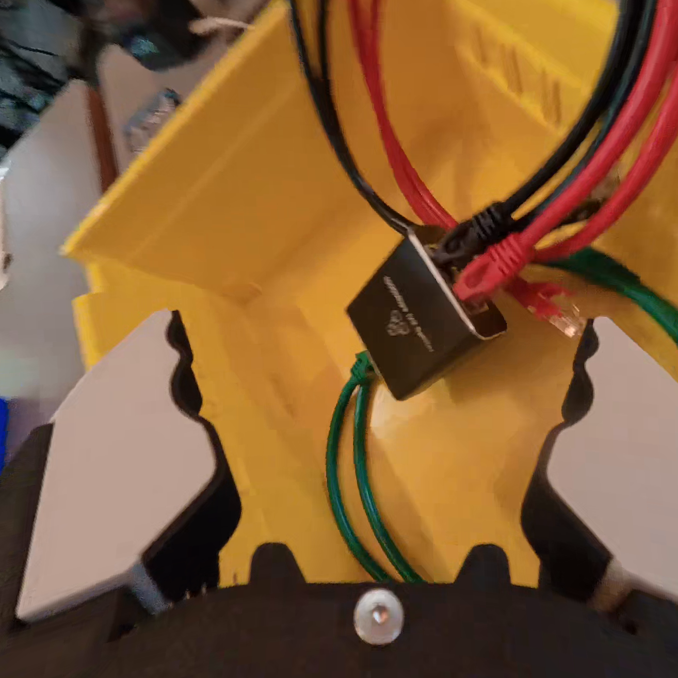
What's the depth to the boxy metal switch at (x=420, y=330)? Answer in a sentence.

It's roughly 16.0 centimetres from the lens.

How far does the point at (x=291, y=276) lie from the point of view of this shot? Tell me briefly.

Maybe 27.2 centimetres.

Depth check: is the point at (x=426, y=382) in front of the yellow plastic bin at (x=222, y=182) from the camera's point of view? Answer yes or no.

yes

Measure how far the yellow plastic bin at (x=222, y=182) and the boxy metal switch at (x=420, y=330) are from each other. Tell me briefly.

Straight line: 13.2 centimetres.

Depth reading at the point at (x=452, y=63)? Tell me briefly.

Around 19.5 centimetres.

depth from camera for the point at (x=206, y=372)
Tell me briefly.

Estimated at 22.4 centimetres.

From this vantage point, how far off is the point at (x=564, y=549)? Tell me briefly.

Close to 6.3 centimetres.

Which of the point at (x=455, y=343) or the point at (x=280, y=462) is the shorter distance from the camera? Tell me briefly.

Going with the point at (x=455, y=343).

